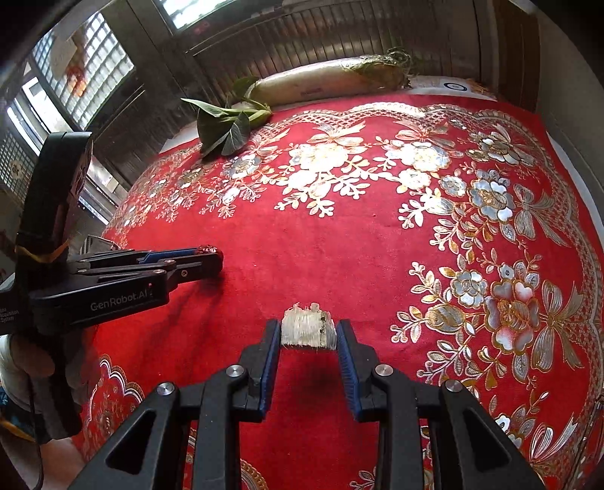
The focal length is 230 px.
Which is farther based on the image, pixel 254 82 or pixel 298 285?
pixel 254 82

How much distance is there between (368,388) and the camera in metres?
0.072

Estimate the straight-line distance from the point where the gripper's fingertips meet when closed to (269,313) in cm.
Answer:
4.5

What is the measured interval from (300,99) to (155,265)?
0.366m

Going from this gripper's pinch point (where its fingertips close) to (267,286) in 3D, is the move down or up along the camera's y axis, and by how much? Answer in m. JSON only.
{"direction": "up", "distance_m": 0.022}

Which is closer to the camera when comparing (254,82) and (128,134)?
(254,82)

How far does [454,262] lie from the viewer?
139 millimetres

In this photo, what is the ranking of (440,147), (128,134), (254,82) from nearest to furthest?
(440,147) < (254,82) < (128,134)

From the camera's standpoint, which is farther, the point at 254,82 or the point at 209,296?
the point at 254,82

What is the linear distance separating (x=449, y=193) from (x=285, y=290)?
6.34 inches

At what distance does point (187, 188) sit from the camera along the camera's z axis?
30.4 centimetres

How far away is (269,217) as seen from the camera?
0.704 ft

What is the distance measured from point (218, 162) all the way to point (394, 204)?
266mm

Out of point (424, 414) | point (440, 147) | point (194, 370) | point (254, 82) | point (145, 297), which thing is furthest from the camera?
point (254, 82)

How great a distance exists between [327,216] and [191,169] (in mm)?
283

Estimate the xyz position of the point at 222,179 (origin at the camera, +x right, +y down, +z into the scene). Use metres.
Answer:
(-0.108, -0.118, 0.280)

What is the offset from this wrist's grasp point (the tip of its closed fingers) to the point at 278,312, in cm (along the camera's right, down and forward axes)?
(-1.9, -0.5, 3.5)

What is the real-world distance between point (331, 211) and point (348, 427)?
165 mm

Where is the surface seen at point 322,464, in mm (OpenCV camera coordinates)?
(11, 119, 103)

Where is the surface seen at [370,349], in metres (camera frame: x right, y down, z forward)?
(0.028, 0.035, 0.093)

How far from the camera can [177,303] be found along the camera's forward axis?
0.200 m

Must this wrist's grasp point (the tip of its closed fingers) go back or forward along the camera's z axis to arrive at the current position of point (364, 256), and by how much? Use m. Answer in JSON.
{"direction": "forward", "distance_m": 0.035}

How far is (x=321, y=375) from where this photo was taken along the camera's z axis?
133 millimetres

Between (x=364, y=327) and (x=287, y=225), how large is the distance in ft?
0.364

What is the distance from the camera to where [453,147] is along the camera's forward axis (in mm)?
186

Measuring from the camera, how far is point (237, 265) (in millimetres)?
198

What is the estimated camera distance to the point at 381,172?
0.653 ft
